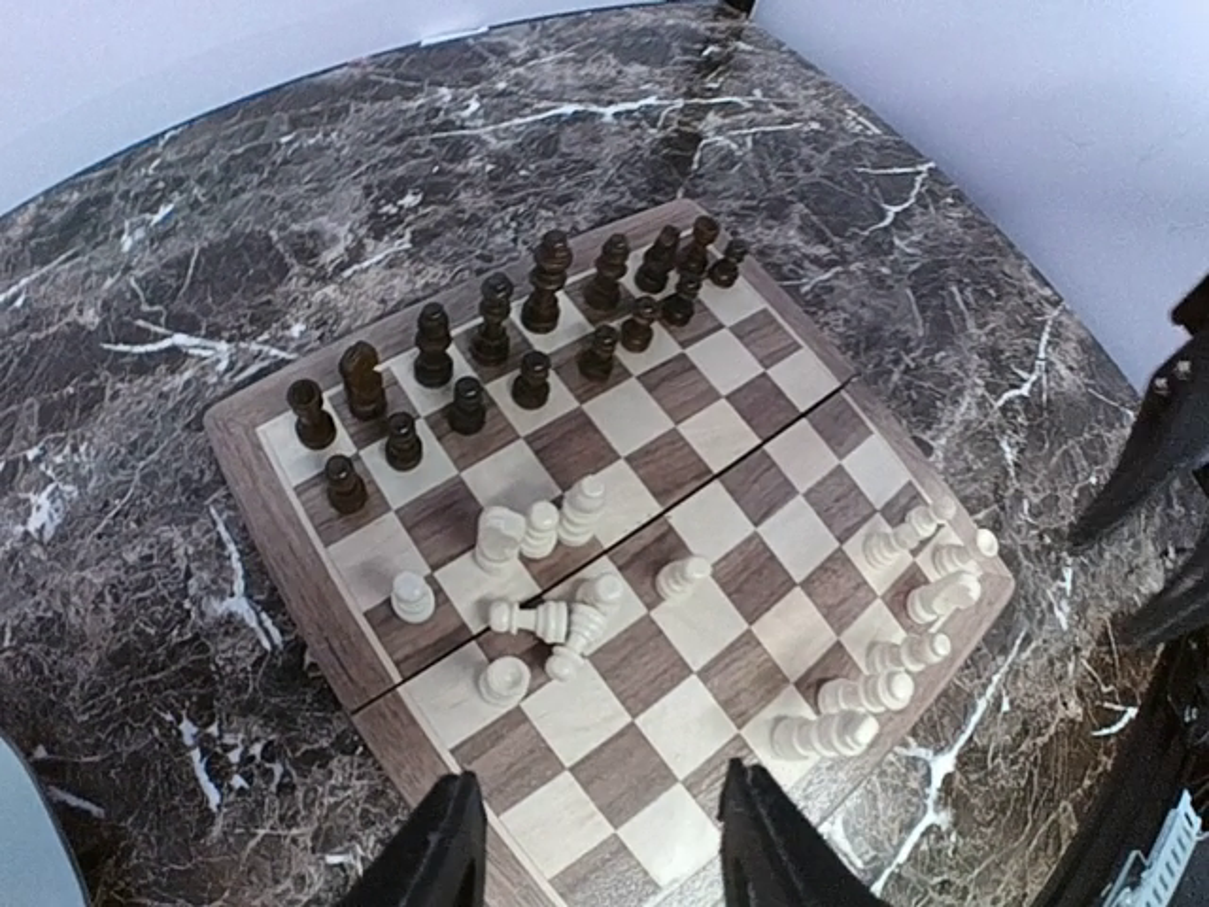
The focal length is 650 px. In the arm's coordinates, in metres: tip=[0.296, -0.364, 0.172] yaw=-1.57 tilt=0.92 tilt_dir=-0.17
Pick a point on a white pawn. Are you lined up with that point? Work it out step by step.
White pawn: pixel (682, 575)
Spot straight below the gripper: (520, 782)
Offset right in the picture ≈ 0.055 m
Offset up in the picture ≈ 0.074 m
Picture right, in the arm's axes = (cos(yaw), sin(yaw)) = (cos(-1.57), sin(-1.57)) = (0.001, -1.000)
Picture up, in the arm's axes = (-sin(yaw), cos(yaw)) = (1.000, 0.001)
Move = offset right * picture right + offset up * picture up = 0.055 * (0.001, -1.000) + 0.074 * (1.000, 0.001) = (0.074, -0.055) m
Goal = tip + move = (0.296, -0.364) + (0.074, -0.055) = (0.370, -0.419) m
Distance to move = sqrt(0.074^2 + (-0.055)^2) = 0.092 m
Lined up (within 0.02 m)? 0.092 >= 0.02, so no
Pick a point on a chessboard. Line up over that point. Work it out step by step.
Chessboard: pixel (741, 448)
Spot straight below the gripper: (520, 782)
Offset right in the picture ≈ 0.094 m
Offset up in the picture ≈ 0.141 m
Picture right, in the arm's axes = (cos(yaw), sin(yaw)) = (cos(-1.57), sin(-1.57)) = (0.001, -1.000)
Picture up, in the arm's axes = (-sin(yaw), cos(yaw)) = (1.000, 0.001)
Move = offset right * picture right + offset up * picture up = 0.094 * (0.001, -1.000) + 0.141 * (1.000, 0.001) = (0.141, -0.094) m
Goal = tip + move = (0.296, -0.364) + (0.141, -0.094) = (0.437, -0.458) m
Distance to move = sqrt(0.141^2 + (-0.094)^2) = 0.169 m
Lined up to begin with (within 0.02 m)? 0.169 >= 0.02, so no
